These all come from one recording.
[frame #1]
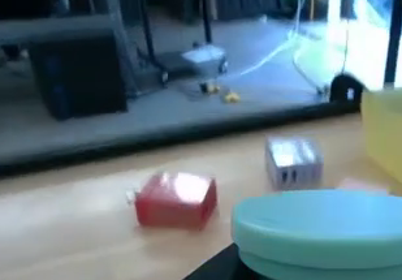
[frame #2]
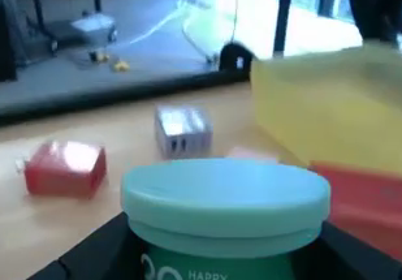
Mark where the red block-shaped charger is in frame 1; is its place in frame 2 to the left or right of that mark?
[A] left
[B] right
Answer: [A]
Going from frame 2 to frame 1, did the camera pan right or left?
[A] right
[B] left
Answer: [B]
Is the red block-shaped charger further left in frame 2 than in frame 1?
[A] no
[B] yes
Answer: [B]
